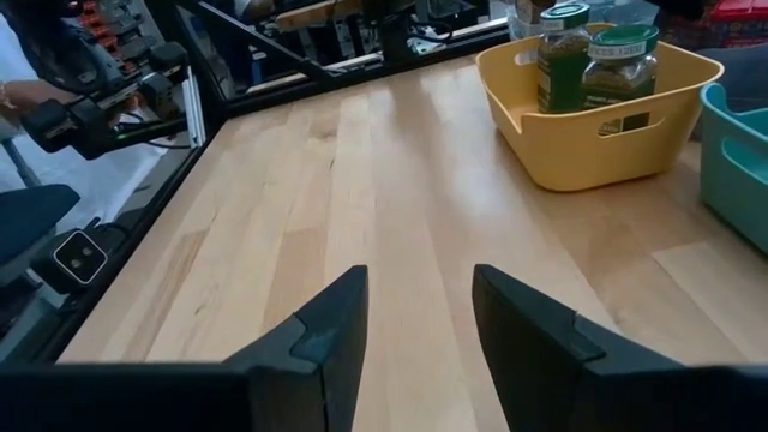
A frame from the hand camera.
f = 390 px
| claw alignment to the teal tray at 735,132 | right 20 centimetres and up 2 centimetres |
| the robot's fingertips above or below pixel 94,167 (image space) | below |
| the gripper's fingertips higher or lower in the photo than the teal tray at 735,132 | lower |
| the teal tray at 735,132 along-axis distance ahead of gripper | 13 centimetres |
